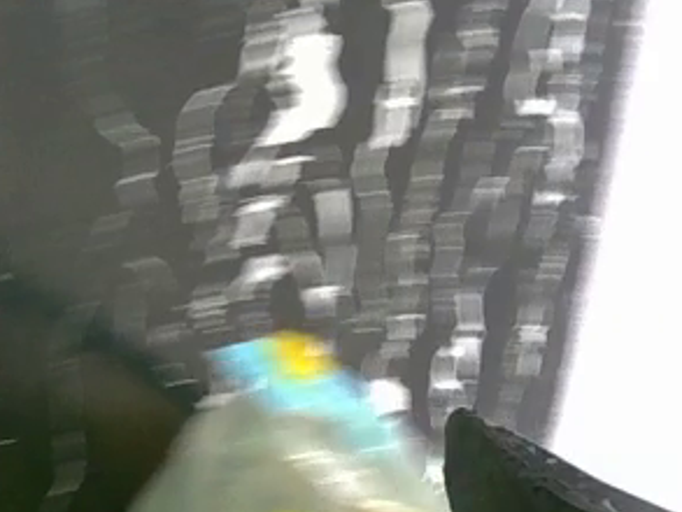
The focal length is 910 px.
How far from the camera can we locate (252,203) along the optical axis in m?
0.29

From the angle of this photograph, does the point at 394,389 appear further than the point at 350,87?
Yes

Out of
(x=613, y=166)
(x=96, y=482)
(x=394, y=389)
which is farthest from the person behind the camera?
(x=613, y=166)

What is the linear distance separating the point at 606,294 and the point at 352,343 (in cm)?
22.4

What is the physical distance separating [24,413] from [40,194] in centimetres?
5.9

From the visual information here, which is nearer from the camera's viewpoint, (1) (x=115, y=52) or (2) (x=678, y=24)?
(1) (x=115, y=52)

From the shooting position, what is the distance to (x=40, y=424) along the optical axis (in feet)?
0.78

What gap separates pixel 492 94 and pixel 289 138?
0.414 ft

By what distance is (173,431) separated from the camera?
0.28 meters

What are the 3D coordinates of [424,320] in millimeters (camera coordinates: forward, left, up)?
(386, -34, -27)

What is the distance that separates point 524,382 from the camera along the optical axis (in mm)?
474

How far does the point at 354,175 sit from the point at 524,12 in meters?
0.13

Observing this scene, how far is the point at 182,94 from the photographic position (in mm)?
257

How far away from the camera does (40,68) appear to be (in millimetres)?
219

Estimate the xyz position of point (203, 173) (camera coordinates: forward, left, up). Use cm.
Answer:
(26.9, 4.1, 2.4)

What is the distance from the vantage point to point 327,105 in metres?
0.31

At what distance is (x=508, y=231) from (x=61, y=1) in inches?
10.13

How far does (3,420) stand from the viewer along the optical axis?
22.7cm

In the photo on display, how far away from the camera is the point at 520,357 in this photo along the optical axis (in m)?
0.47

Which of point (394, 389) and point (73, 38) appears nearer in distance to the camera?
point (73, 38)

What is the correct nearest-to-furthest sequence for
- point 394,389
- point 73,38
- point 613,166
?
point 73,38, point 394,389, point 613,166

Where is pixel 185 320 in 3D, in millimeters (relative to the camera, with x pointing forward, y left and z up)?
(274, 48, -20)

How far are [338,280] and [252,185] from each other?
0.06m
